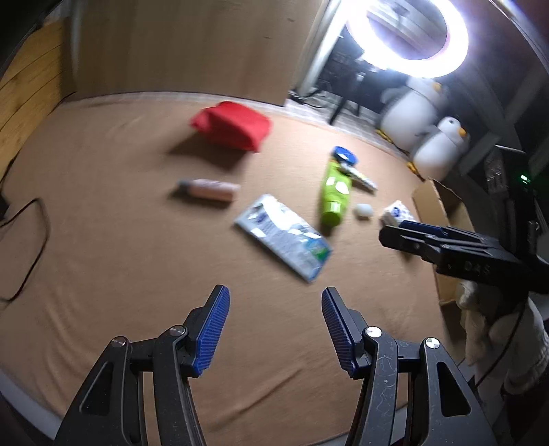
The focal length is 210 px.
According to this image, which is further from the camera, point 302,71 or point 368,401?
point 302,71

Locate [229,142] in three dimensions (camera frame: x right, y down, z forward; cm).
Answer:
(-6.3, -12.3, 26.3)

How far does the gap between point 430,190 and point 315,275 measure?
318mm

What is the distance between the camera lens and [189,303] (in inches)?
7.21

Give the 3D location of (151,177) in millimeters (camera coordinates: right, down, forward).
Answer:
(-161, -74, 234)

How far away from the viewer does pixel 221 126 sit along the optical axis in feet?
0.84

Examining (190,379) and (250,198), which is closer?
(190,379)

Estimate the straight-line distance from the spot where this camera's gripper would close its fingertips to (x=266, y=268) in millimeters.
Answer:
95

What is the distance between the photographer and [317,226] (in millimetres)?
273

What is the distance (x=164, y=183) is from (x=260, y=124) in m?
0.17

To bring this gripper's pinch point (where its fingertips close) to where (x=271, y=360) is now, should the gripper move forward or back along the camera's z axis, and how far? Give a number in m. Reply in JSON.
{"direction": "forward", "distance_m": 0.048}

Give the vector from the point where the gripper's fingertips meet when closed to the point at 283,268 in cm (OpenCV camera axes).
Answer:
(1.0, 0.4, 10.0)

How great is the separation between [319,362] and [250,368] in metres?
0.07

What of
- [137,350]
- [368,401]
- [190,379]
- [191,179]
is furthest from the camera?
[191,179]

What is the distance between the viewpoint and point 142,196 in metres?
0.22

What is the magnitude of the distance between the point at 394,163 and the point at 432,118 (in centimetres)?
21.1

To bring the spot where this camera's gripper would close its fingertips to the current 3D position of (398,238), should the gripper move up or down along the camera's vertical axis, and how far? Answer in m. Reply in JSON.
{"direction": "up", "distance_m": 0.031}

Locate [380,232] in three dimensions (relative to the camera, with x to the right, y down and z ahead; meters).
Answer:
(0.095, -0.002, 0.175)

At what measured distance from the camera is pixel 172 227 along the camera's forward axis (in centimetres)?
21.3

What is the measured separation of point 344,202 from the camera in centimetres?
28.2

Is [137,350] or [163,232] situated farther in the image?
[163,232]

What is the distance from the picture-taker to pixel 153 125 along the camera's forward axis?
28.1 cm

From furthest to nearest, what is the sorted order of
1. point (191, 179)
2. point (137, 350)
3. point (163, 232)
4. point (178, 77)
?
point (178, 77)
point (191, 179)
point (163, 232)
point (137, 350)

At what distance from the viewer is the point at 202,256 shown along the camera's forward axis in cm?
20.9

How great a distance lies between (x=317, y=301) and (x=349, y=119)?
1.660 feet

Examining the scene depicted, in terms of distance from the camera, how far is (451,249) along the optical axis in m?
0.10

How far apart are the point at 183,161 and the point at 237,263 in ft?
0.54
